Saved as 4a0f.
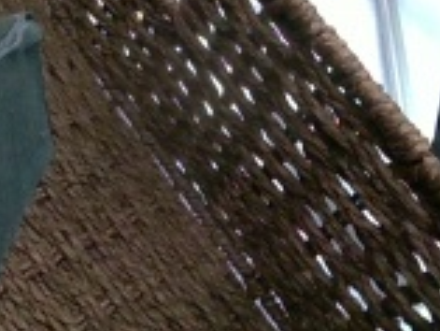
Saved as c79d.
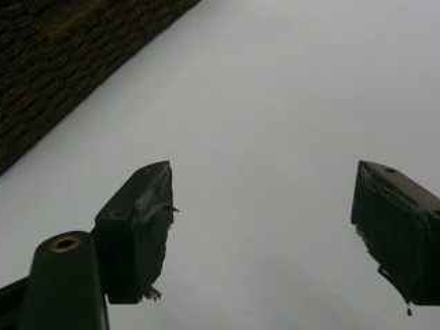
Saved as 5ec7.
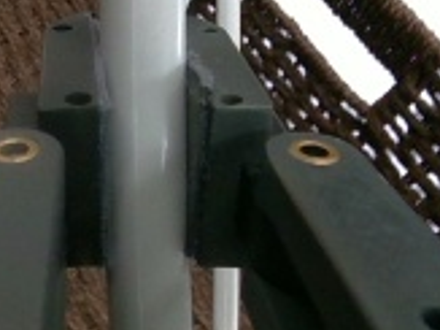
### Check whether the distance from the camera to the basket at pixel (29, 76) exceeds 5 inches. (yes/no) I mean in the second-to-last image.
yes

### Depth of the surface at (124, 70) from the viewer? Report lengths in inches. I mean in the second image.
13.8 inches

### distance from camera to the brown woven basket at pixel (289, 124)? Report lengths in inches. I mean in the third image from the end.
7.3 inches

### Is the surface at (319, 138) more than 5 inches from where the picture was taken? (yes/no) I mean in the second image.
yes

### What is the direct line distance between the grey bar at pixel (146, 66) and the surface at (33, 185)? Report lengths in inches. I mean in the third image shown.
1.2 inches

